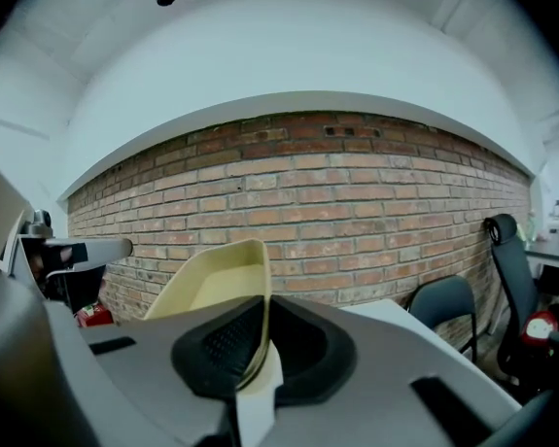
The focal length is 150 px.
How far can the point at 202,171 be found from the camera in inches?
19.04

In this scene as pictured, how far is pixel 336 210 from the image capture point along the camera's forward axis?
0.46m

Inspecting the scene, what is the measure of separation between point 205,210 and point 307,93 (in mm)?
498

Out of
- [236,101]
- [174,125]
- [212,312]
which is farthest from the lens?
[174,125]

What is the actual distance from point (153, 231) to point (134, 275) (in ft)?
0.93

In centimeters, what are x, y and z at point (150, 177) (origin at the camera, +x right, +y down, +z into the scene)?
(-57.1, -20.9, 49.6)

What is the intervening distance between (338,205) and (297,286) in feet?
0.98

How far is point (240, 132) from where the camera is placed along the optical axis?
1.556ft

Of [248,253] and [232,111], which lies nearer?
[248,253]

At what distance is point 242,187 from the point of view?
1.566 ft

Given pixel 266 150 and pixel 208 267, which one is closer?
pixel 208 267

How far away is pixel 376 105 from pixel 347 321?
1.974ft

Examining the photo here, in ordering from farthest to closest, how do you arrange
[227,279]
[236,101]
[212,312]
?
[236,101], [227,279], [212,312]

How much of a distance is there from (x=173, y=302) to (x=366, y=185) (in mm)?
578

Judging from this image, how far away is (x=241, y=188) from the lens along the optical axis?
47.7cm

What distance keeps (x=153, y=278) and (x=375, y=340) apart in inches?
30.63

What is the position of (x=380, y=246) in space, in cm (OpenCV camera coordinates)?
(35.1, 7.8, 45.6)

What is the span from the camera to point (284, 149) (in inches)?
18.44

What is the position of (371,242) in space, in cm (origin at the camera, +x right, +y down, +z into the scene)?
(31.4, 6.4, 45.7)

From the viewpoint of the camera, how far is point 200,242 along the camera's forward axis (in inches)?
19.07

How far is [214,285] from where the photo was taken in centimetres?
17.0

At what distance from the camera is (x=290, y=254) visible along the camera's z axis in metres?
0.47

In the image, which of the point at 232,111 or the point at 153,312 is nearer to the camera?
the point at 153,312
